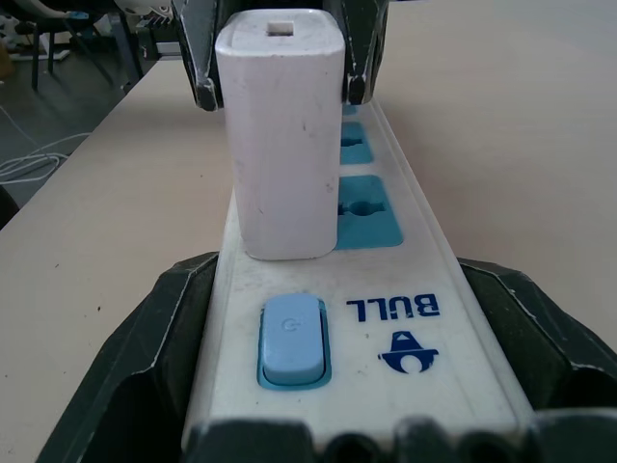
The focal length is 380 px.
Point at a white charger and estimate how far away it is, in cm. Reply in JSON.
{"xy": [281, 135], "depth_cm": 7.3}
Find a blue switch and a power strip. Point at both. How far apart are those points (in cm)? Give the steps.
Blue switch: at (292, 337), depth: about 7.0 cm
Power strip: at (386, 317), depth: about 7.5 cm
Difference in the image plane: about 1.8 cm
Depth difference = 7.5 - 7.0 = 0.5 cm
Distance = sqrt(difference in the image plane^2 + depth difference^2) = sqrt(1.8^2 + 0.5^2) = 1.9 cm
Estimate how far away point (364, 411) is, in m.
0.06
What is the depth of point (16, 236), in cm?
16.8
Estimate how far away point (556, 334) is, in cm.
6.4
